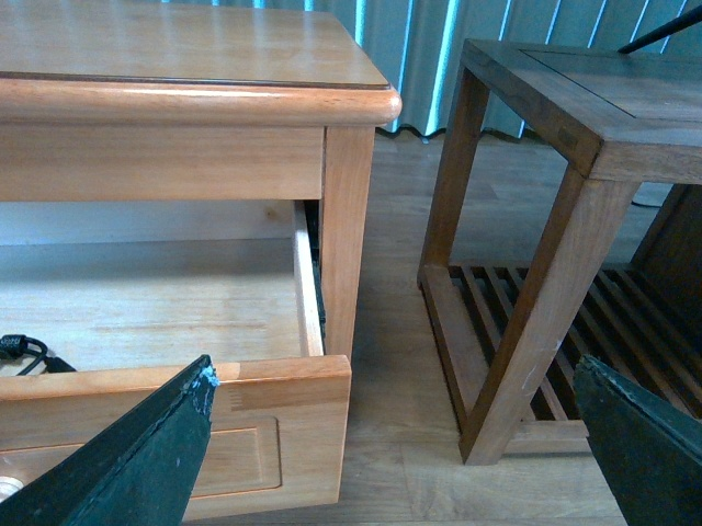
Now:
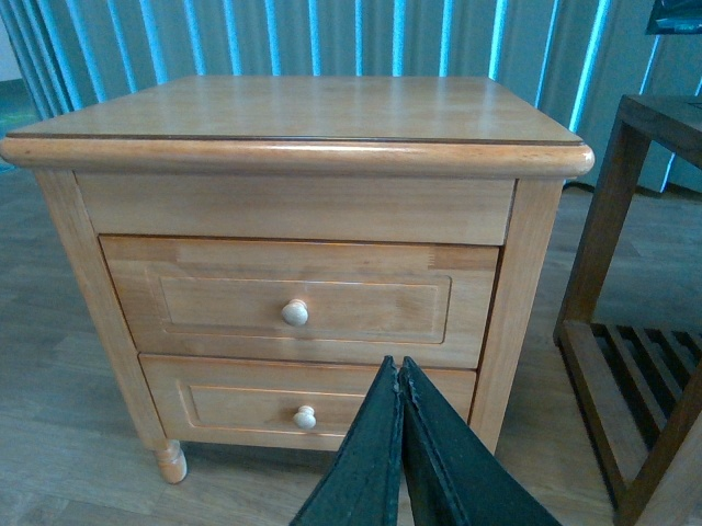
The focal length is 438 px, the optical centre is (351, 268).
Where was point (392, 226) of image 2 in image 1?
[194, 182]
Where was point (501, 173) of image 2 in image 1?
[304, 120]
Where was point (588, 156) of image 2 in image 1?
[393, 101]
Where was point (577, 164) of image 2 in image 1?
[382, 111]
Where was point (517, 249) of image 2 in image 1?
[336, 201]
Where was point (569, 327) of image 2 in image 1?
[428, 271]
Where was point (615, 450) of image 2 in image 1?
[461, 383]
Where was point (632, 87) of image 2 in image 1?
[491, 33]
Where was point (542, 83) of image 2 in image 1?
[409, 26]
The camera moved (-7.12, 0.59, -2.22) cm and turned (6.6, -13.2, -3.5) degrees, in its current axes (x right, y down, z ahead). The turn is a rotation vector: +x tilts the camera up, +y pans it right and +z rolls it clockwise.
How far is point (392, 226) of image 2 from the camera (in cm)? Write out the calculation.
In image 1: (194, 182)
Lens distortion: small
Without the rotation = (194, 182) rotated by (-6.6, 13.2, 3.5) degrees = (306, 231)
Shift in x = 306 − 392 = -86 px
Pixels from centre = 306 − 351 = -45 px
Depth = (focal length × move right − pixels from centre × move ahead) ÷ shift = (438 × (-7.12) − (-45) × (-2.22)) ÷ (-86) = (-3118.56 − 99.9) ÷ (-86) = -3218.46 ÷ (-86) = 37.4 cm
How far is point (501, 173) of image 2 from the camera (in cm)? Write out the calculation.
In image 1: (304, 120)
Lens distortion: small
Without the rotation = (304, 120) rotated by (-6.6, 13.2, 3.5) degrees = (413, 175)
Shift in x = 413 − 501 = -88 px
Pixels from centre = 413 − 351 = 62 px
Depth = (focal length × move right − pixels from centre × move ahead) ÷ shift = (438 × (-7.12) − 62 × (-2.22)) ÷ (-88) = (-3118.56 − (-137.64)) ÷ (-88) = -2980.92 ÷ (-88) = 33.9 cm
